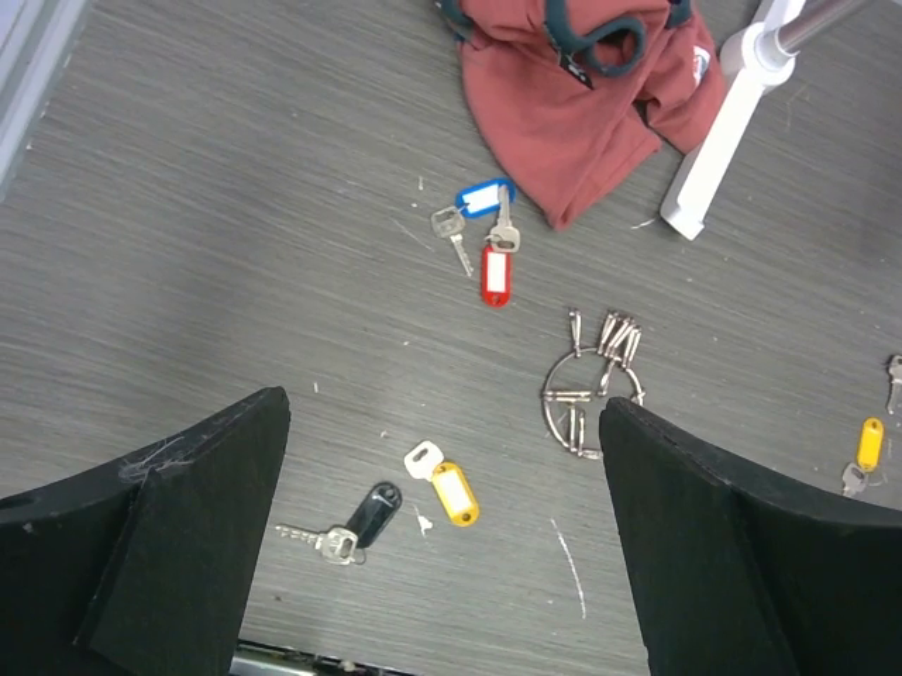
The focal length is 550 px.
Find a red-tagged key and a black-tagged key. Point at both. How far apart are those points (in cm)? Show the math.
Red-tagged key: pixel (496, 261), depth ≈ 41.4 cm
Black-tagged key: pixel (381, 506), depth ≈ 37.7 cm
Gap across the image ≈ 19.1 cm
Depth gap = 41.4 - 37.7 = 3.7 cm
Distance = sqrt(gap across the image^2 + depth gap^2) = sqrt(19.1^2 + 3.7^2) = 19.5 cm
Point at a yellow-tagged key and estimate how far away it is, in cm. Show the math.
Location: (448, 482)
Opposite edges: (440, 464), (470, 524)
Apparent span = sqrt((470 - 440)^2 + (524 - 464)^2) = 67 px
Physical span ≈ 4.9 cm
Depth = focal length * physical span / apparent span = 550 * 4.9 / 67 = 40.2 cm
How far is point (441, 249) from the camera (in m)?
0.408
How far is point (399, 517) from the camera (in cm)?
38.4
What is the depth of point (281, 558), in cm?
36.2
